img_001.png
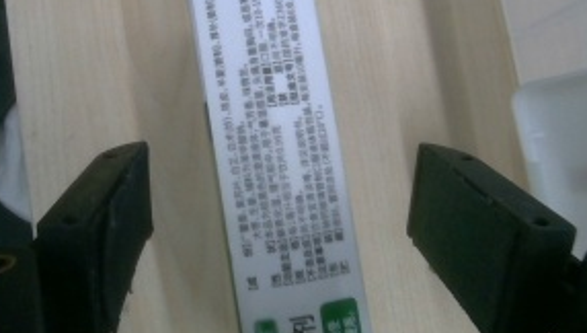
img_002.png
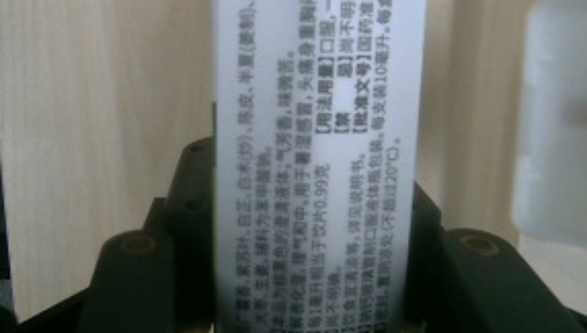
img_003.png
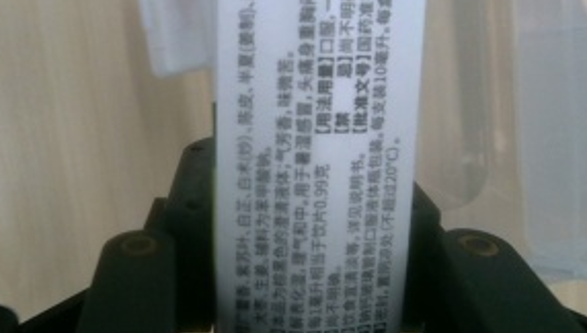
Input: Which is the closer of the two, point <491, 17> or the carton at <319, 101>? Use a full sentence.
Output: Between the carton at <319, 101> and point <491, 17>, the nearer to the camera turns out to be the carton at <319, 101>.
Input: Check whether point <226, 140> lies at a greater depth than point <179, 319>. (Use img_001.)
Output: No.
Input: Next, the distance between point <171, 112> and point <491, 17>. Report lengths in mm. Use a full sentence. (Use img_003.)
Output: In the real scene, point <171, 112> and point <491, 17> are separated by 229 mm, point to point.
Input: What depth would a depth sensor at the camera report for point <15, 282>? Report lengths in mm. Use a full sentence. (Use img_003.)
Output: Relative to the camera, point <15, 282> sits at a depth of 279 mm.
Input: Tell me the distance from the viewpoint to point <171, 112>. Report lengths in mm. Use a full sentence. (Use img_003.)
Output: Seen from the camera, point <171, 112> lies at a depth of 281 mm.
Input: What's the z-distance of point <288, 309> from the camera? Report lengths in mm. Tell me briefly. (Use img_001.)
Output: The camera sees point <288, 309> at a depth of 95 mm.
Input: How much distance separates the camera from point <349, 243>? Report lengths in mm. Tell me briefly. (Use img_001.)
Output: Point <349, 243> has a depth from the camera of 97 mm.
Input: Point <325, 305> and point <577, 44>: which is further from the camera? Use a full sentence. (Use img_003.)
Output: Comparing how far point <325, 305> and point <577, 44> are from the camera, the farther is point <577, 44>.
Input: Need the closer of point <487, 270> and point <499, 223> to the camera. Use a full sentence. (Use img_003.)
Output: Of point <499, 223> and point <487, 270>, the one nearer the lens is point <487, 270>.
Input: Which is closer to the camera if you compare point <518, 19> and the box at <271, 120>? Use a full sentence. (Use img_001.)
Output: Between point <518, 19> and the box at <271, 120>, the one more in the foreground is the box at <271, 120>.
